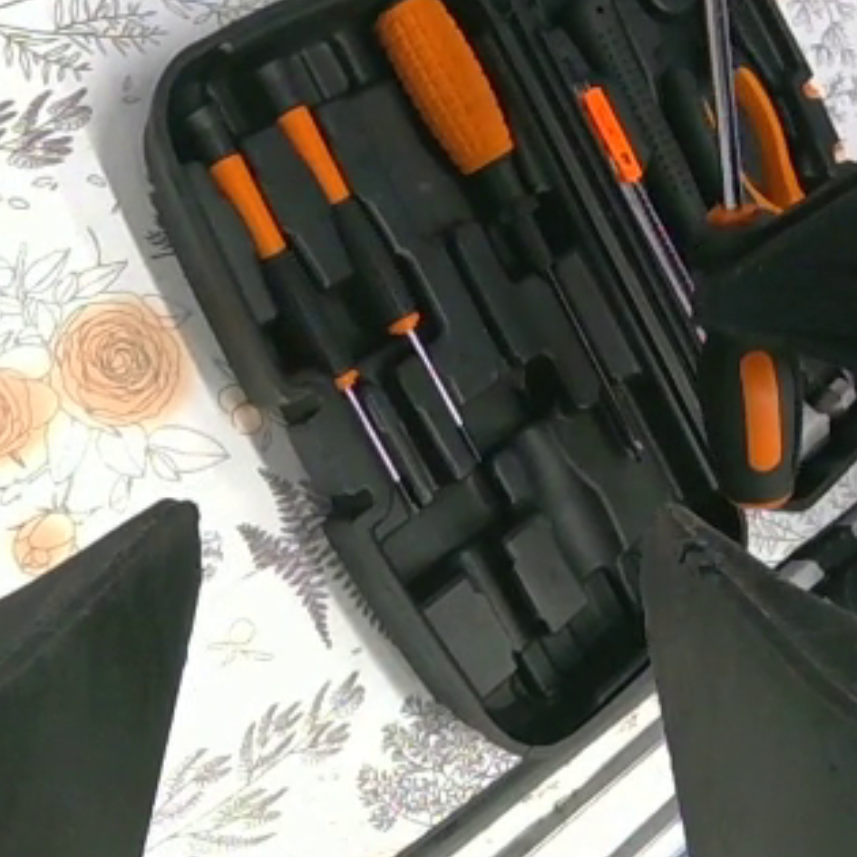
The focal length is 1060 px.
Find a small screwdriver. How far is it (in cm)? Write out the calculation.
Position in the image: (292, 289)
Edges: (199, 110), (397, 486)
Size in the image = √((397 − 199)² + (486 − 110)²) = 425 px
True size ≈ 12.7 cm
Distance = focal length × true size / size in the image = 1060 × 12.7 / 425 = 31.7 cm
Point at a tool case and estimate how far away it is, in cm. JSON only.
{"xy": [493, 561], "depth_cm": 35.4}
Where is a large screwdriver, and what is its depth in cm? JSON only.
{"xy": [431, 58], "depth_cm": 35.9}
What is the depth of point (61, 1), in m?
0.32
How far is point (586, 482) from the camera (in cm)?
38.6
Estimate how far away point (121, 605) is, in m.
0.11
